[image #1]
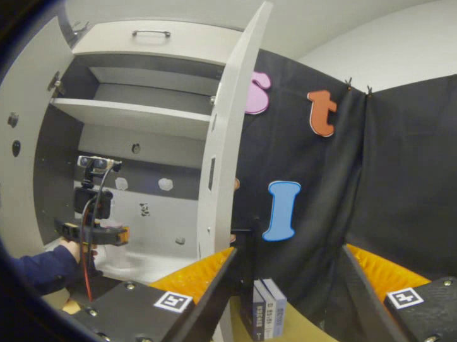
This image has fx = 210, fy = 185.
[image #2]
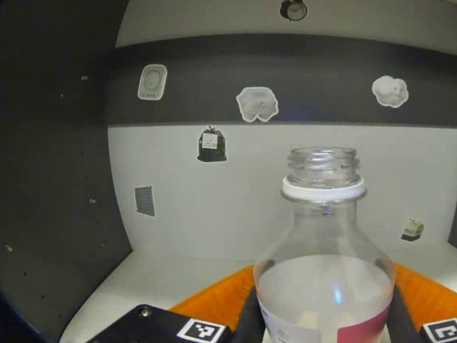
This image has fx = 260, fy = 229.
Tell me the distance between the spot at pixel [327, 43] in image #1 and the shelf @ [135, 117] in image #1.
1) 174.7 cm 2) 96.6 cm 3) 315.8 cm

1

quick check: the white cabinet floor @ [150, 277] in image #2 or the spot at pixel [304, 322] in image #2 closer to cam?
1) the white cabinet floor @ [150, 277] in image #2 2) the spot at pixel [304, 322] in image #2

2

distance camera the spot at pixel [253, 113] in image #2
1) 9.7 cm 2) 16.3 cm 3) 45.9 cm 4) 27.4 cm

4

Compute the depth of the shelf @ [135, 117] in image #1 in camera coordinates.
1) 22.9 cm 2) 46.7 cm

2

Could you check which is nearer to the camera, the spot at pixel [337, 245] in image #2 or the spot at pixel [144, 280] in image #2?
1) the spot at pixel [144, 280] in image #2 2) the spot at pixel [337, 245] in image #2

2

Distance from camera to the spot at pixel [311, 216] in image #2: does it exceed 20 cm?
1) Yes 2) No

2

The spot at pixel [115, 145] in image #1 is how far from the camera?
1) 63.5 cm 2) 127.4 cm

1

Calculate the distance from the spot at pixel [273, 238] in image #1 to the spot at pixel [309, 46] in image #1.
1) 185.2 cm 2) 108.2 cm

1

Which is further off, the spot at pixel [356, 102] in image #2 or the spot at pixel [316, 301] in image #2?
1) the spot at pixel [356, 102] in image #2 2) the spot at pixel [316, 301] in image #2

1

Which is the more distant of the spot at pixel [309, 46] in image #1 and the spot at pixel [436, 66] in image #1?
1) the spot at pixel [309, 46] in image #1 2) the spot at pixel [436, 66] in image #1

1

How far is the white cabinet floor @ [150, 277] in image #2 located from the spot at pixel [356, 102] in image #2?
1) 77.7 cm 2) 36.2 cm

2

